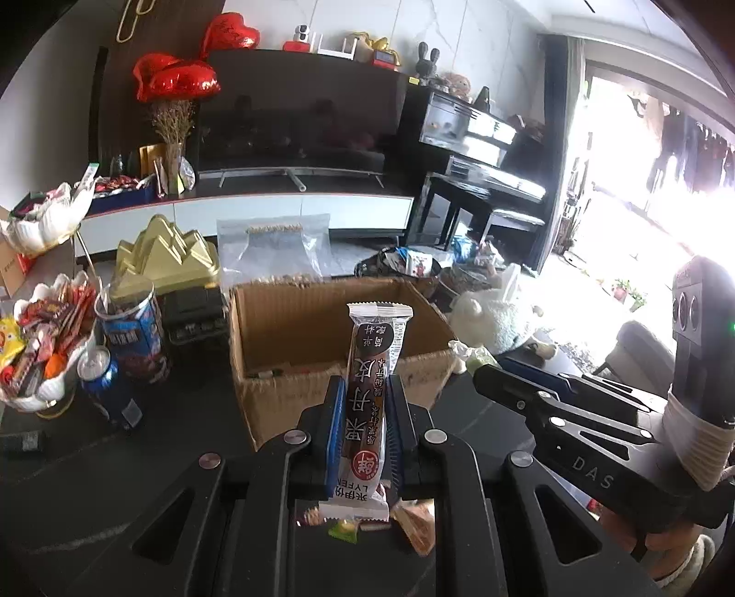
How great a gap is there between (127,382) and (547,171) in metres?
2.656

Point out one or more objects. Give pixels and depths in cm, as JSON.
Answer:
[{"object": "open cardboard box", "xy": [293, 321], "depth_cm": 37.2}, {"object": "long brown snack bar", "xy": [373, 386], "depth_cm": 12.1}]

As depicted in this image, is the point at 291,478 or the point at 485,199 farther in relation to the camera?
the point at 485,199

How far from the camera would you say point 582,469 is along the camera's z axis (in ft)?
0.222

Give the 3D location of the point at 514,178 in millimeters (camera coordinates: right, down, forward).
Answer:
(1056, -939, 1615)

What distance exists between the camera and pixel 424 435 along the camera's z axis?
3.04 inches

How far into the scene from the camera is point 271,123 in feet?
4.026

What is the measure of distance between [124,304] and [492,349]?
652 millimetres

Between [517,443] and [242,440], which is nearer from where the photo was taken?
[242,440]

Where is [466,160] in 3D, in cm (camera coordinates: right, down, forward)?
(58.4, -86.7, 137.5)

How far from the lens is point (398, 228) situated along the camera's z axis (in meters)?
1.685

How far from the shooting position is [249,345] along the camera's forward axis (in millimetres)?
368

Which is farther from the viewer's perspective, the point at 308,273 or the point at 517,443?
the point at 308,273

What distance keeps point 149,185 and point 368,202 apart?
46.01 inches

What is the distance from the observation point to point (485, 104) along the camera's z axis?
4.745ft

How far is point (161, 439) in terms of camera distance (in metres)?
0.274

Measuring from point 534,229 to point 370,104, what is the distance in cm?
155.2

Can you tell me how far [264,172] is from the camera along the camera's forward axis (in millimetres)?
1407
